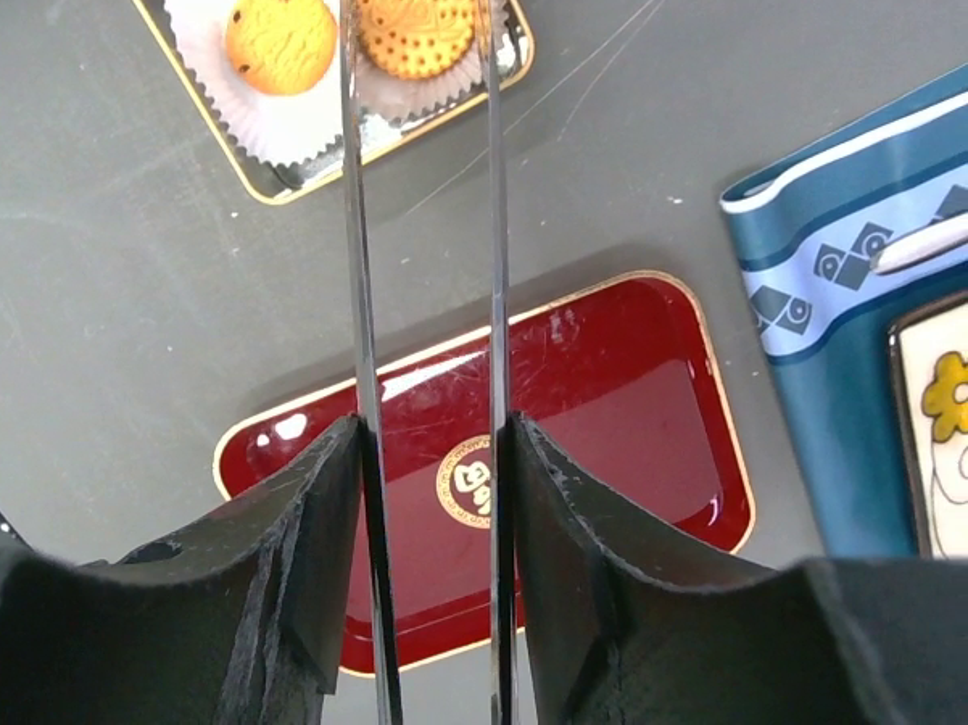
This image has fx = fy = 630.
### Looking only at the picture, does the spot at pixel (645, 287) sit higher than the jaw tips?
yes

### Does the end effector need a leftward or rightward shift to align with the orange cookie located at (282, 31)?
left

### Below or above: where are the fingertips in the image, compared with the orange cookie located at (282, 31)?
below

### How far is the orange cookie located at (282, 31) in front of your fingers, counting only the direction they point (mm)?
168 mm

